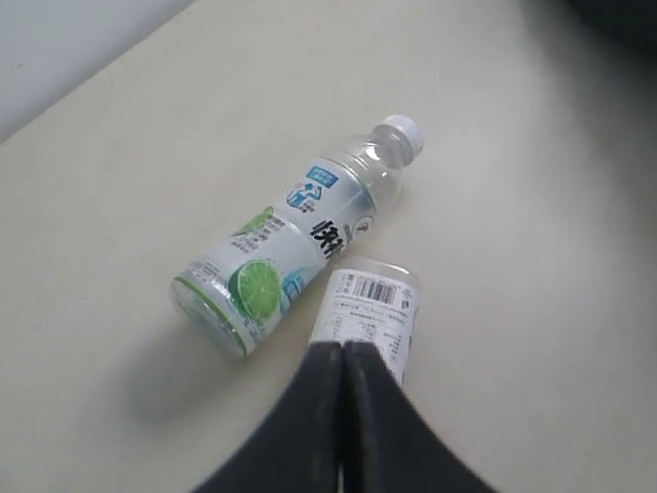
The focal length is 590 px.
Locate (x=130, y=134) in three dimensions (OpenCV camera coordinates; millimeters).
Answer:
(-175, -98, 524)

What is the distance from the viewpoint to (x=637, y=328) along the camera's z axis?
423 mm

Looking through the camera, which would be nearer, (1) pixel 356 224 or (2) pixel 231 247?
(2) pixel 231 247

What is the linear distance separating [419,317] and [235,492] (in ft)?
1.203

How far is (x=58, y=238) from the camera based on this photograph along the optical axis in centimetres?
46.3

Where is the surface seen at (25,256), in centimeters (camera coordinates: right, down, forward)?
(-22.7, 0.7, 45.3)

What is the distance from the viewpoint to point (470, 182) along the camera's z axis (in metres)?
0.497

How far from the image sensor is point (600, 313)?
430 millimetres

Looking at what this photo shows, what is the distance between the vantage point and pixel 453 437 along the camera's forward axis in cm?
38.0

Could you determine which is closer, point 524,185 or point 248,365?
point 248,365

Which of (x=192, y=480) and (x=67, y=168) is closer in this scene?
(x=192, y=480)

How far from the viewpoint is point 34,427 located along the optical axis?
0.383 meters

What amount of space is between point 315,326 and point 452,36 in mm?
387

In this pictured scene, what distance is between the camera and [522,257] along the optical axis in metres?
0.456

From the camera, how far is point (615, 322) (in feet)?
1.399

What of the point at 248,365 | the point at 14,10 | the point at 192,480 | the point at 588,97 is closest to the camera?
the point at 192,480

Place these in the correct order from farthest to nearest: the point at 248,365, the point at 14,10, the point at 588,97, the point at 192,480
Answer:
1. the point at 588,97
2. the point at 14,10
3. the point at 248,365
4. the point at 192,480

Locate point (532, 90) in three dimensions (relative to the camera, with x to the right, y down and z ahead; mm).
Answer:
(197, -150, 562)

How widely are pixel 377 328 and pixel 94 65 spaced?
41.1 cm

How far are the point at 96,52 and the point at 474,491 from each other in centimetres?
60.0

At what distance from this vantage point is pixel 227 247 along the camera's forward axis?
1.246 ft

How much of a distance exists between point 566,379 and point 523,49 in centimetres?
35.2

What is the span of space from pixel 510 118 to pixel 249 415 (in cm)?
35.1
